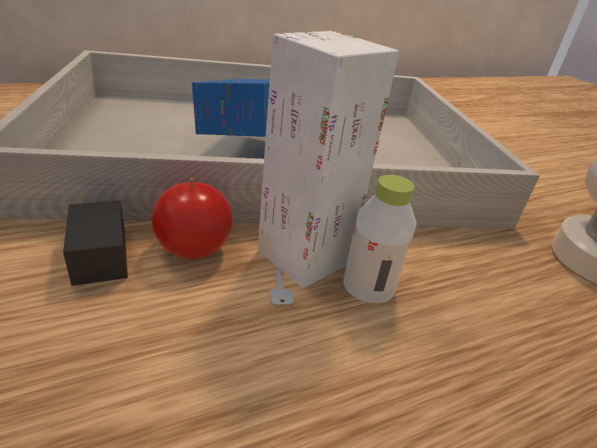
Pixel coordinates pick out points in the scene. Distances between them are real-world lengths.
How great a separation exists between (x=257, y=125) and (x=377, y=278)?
0.231 metres

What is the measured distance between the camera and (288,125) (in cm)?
34.6

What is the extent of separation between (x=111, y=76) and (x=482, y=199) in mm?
634

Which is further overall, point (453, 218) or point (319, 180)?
point (453, 218)

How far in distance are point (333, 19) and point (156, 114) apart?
546 mm

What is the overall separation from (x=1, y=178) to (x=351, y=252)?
0.347m

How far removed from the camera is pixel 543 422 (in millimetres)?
313

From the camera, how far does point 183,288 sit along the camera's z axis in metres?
0.386

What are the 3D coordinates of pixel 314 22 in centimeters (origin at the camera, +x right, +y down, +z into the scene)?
(3.8, -47.6, 101.4)

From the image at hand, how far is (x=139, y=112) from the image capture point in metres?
0.713

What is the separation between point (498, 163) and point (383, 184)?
11.14 inches

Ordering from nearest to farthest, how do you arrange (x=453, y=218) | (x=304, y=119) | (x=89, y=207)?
(x=304, y=119), (x=89, y=207), (x=453, y=218)

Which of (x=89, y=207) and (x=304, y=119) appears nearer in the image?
(x=304, y=119)

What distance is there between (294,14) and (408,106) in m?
0.367

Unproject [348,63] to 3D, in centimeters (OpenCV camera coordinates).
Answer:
(3.4, -11.1, 29.5)

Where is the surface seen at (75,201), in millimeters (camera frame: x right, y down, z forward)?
(-230, -23, 442)

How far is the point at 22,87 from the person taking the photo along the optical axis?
0.756m

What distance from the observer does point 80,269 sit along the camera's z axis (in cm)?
36.7

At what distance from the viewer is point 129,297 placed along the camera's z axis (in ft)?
1.213

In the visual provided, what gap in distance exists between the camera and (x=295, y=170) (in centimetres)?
35.7

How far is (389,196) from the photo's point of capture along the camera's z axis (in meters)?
0.348

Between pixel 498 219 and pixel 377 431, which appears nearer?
pixel 377 431

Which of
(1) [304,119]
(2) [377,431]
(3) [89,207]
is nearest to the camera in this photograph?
(2) [377,431]
